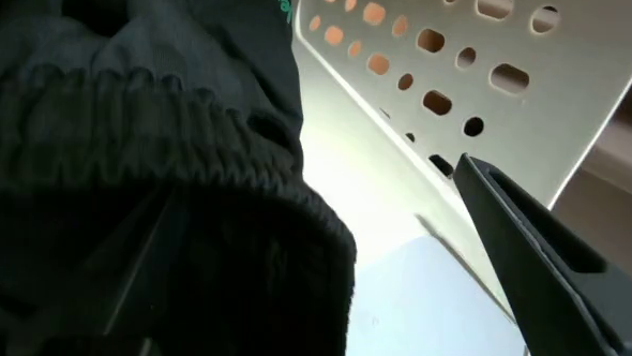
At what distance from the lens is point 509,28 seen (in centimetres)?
23.4

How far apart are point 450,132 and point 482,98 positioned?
38 millimetres

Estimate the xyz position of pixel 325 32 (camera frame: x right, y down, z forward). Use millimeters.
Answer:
(9, -142, 341)

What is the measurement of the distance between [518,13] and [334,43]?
156 mm

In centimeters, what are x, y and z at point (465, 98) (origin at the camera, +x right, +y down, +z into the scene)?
(11.4, -6.1, 26.8)

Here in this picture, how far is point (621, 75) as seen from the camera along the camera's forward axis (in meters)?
0.20

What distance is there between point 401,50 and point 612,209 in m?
0.40

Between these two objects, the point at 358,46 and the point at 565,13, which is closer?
the point at 565,13

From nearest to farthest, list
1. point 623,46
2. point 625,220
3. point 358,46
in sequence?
point 623,46
point 358,46
point 625,220

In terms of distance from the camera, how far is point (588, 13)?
20.5cm

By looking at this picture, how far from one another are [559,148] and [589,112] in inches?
1.00

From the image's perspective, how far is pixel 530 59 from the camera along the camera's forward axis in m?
0.23

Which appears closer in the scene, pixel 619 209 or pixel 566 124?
pixel 566 124

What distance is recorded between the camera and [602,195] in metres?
0.48

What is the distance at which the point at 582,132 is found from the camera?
20.9 cm

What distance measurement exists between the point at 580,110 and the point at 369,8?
7.18 inches

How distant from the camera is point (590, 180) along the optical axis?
499mm

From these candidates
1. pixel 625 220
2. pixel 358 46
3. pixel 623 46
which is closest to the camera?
pixel 623 46

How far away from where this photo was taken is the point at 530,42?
22.6 centimetres

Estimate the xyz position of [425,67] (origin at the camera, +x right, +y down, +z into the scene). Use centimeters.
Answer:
(8.6, -8.7, 27.6)

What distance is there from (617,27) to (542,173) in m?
0.09

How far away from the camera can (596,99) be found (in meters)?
0.20
